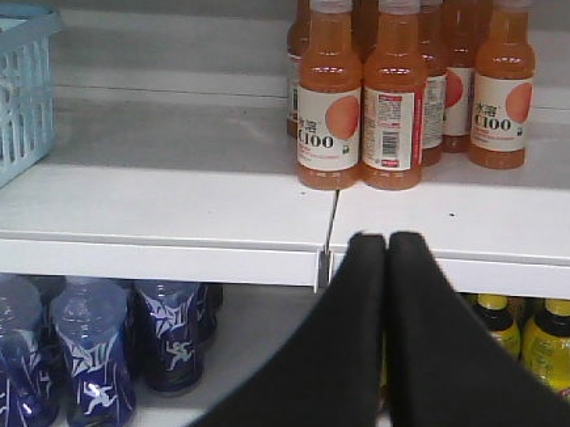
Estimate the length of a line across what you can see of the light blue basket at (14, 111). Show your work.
True size ≈ 18.1 cm
Edge pixels: (14, 4), (14, 176)
Apparent size = 176 - 4 = 172 px
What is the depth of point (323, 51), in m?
0.613
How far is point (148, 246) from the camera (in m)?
0.548
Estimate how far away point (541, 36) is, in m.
0.830
